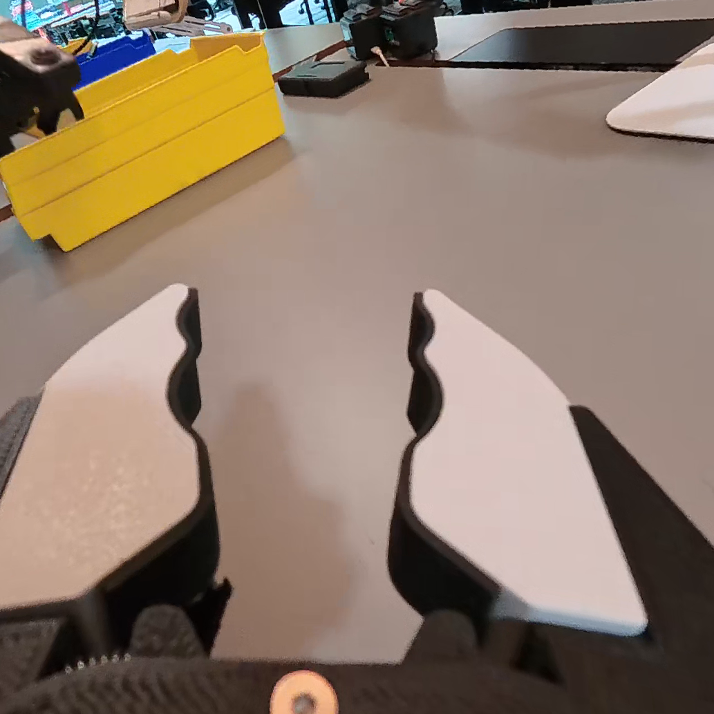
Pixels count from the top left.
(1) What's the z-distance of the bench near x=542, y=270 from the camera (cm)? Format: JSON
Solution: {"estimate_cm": 30.4}
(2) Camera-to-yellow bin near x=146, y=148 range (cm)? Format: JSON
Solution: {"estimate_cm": 50.5}
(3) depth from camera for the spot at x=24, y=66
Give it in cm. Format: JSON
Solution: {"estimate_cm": 42.6}
